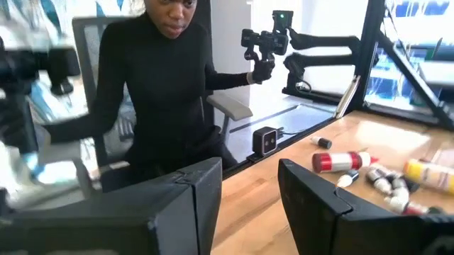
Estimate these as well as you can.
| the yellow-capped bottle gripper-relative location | right: 309 mm, down: 142 mm and forward: 216 mm |
